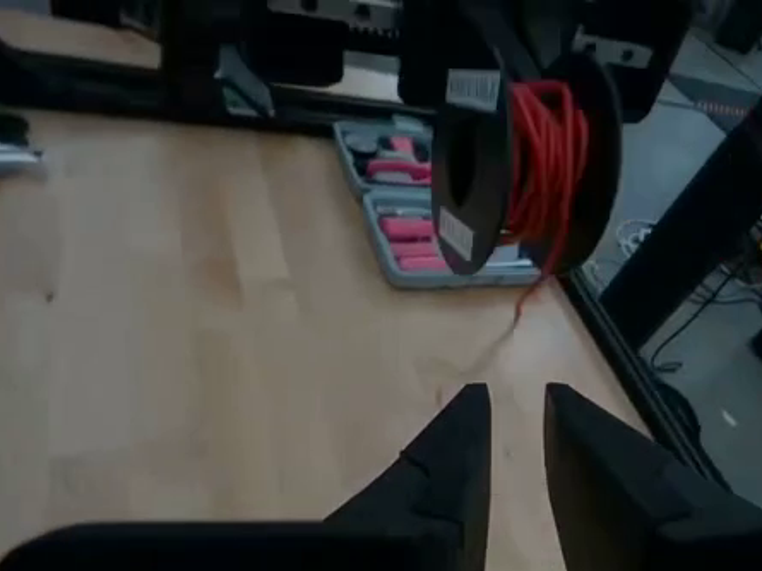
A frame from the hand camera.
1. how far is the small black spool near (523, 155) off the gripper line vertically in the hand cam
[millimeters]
up 43 millimeters
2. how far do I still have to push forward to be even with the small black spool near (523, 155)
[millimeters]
58 millimeters
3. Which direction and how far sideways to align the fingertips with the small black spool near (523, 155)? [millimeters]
right 5 millimeters
